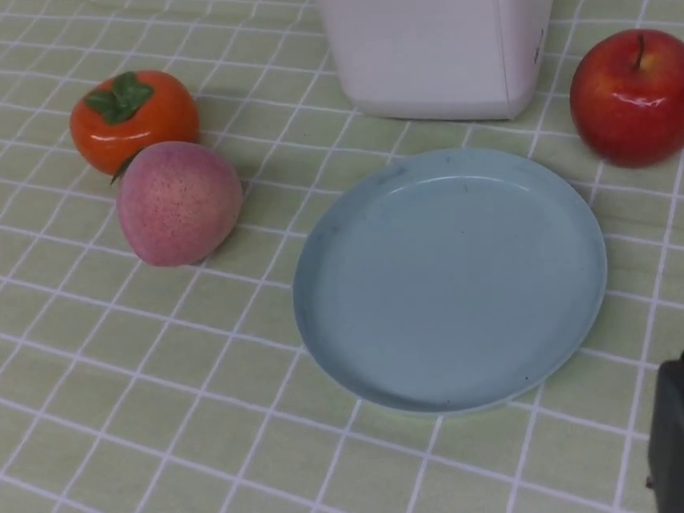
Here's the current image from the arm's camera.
Input: The plate near (451, 272) — how wide is it in reality? [mm]
Output: Around 186mm, I'd say.
